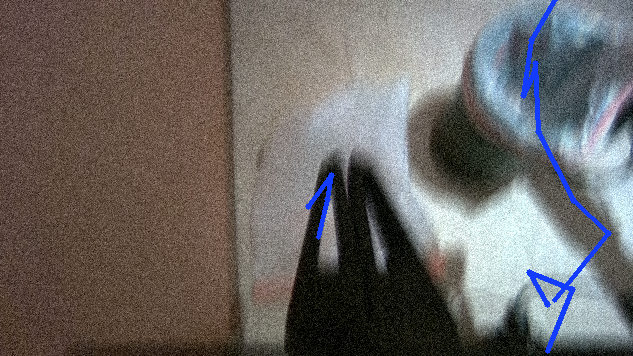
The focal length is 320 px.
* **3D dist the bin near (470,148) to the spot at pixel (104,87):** 56 centimetres
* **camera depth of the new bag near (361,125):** 56 centimetres
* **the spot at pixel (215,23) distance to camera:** 69 centimetres
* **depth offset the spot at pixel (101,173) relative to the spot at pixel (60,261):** 5 centimetres
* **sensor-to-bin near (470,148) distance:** 59 centimetres
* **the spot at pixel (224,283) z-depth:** 53 centimetres
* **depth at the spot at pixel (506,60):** 58 centimetres
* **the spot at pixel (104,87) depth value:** 27 centimetres
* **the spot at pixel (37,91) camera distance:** 21 centimetres
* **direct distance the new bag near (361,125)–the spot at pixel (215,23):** 40 centimetres
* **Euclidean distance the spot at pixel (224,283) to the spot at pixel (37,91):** 40 centimetres
